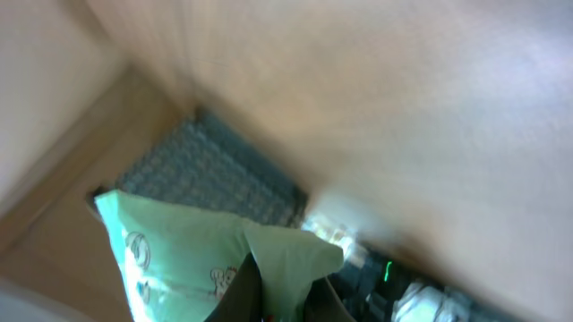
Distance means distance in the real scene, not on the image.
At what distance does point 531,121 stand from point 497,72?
3.1 centimetres

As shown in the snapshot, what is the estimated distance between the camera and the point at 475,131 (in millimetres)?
152

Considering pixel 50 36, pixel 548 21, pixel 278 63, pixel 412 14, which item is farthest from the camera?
pixel 50 36

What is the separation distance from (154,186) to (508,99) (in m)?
0.561

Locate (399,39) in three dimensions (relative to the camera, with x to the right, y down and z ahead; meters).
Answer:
(0.051, -0.053, 0.127)

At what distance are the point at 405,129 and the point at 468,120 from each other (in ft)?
0.185

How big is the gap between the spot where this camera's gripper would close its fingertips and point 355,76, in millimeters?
131

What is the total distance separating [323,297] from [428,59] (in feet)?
0.367

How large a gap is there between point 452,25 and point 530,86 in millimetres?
37

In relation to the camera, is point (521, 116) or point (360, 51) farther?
point (360, 51)

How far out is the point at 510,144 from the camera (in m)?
0.143

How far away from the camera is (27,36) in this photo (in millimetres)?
487

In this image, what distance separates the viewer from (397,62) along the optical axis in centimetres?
14.3

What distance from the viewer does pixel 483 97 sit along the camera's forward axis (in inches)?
4.96

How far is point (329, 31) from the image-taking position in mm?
156

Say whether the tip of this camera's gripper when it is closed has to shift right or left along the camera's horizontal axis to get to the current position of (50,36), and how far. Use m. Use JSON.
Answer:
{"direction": "left", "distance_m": 0.434}

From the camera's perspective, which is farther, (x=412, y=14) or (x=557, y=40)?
(x=412, y=14)

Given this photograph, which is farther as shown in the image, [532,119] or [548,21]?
[532,119]

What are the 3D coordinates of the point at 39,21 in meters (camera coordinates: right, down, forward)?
(-0.416, -0.237, 0.491)

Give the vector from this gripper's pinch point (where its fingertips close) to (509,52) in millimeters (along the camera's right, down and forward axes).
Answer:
(78, -72, 4)

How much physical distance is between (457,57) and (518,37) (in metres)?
0.024

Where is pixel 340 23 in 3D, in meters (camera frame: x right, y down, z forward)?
(0.028, -0.068, 0.144)

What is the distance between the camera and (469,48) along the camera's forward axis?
0.108 meters

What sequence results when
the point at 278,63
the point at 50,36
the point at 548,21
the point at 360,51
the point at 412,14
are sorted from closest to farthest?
the point at 548,21, the point at 412,14, the point at 360,51, the point at 278,63, the point at 50,36

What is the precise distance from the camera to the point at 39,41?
51.8 centimetres

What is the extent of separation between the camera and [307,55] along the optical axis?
0.197m
